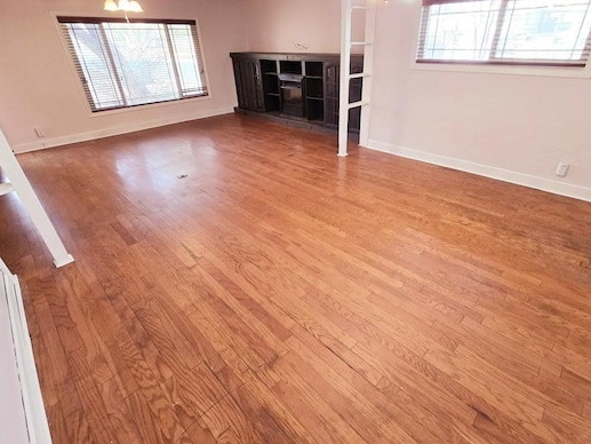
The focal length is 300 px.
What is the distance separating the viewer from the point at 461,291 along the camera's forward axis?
1.88 m

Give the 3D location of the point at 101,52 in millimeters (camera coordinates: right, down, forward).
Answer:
(-3228, -2877, 5157)

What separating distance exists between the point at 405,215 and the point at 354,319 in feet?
4.36

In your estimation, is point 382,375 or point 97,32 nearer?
point 382,375

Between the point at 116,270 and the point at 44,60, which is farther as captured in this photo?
the point at 44,60

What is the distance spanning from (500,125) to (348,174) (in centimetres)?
177

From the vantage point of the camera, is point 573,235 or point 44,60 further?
point 44,60

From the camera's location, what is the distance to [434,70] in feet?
10.7

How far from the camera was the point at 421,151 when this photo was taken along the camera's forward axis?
12.5 ft

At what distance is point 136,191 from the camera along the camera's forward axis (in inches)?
137

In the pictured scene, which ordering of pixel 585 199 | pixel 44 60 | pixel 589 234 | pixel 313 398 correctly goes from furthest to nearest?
pixel 44 60 > pixel 585 199 > pixel 589 234 > pixel 313 398

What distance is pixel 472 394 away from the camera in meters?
1.36

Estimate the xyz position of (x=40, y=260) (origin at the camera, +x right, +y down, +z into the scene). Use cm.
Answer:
(-192, 28, 249)

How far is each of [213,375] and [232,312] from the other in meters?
0.39

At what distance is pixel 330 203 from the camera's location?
2.99 meters

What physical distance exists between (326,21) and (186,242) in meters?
4.46

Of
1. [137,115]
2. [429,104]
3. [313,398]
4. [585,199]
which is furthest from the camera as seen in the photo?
[137,115]

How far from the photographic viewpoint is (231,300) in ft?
6.47

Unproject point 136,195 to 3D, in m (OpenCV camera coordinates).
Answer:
(-1.70, -0.31, 3.39)

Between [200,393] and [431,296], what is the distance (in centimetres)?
140

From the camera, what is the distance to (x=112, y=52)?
5.25 m

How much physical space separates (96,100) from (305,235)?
501cm

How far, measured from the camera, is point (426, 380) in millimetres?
1431
